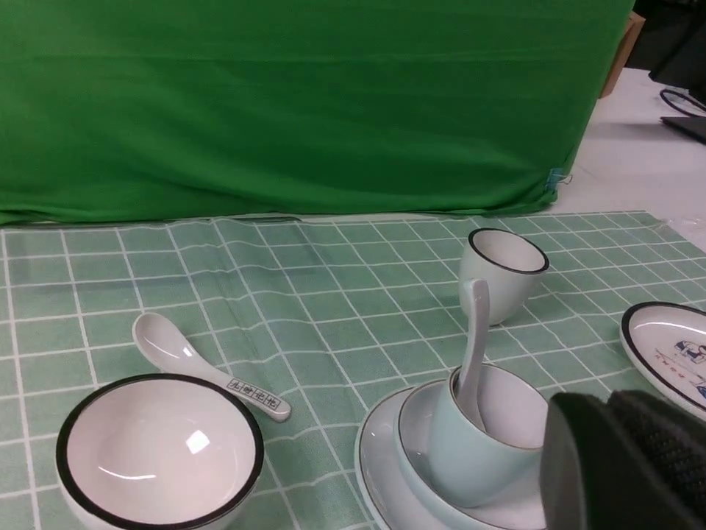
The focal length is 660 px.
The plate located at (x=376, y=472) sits 44.4 cm from the camera.
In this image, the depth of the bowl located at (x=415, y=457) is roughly 45.7 cm.
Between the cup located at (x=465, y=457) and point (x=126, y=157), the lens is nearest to the cup located at (x=465, y=457).
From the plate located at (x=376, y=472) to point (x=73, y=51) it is 41.1 cm.
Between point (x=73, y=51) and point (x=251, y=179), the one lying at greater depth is point (x=251, y=179).
